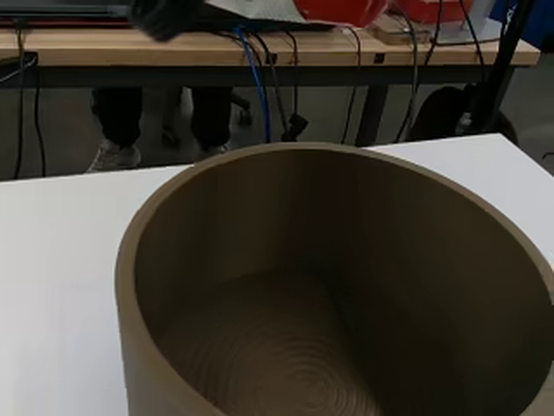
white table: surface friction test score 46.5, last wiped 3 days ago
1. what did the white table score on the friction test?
46.5
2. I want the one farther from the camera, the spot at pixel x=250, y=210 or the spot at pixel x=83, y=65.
spot at pixel x=83, y=65
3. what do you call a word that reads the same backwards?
A word that reads the same backwards is called a palindrome.
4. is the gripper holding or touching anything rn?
Nothing that can be seen
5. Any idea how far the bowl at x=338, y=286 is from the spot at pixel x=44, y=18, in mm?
837
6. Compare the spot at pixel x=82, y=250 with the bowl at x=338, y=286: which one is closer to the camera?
bowl at x=338, y=286
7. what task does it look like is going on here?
The task isn't clear, but the camera is over an open brown container, possibly to put something in it.
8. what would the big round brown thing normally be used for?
Holding or storing things
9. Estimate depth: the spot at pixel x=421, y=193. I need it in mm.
259
